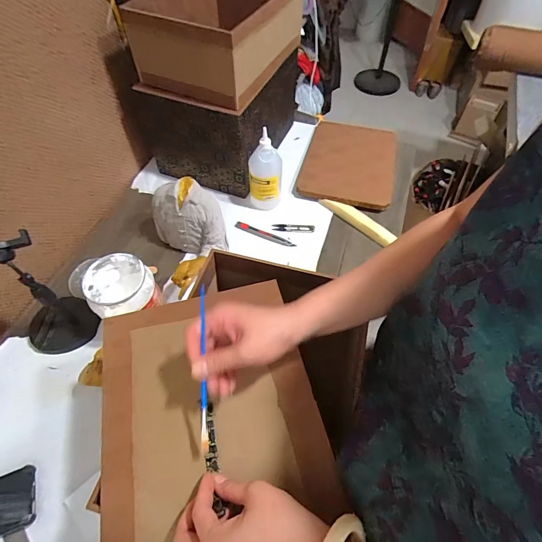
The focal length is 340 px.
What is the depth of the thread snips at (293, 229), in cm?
83.2
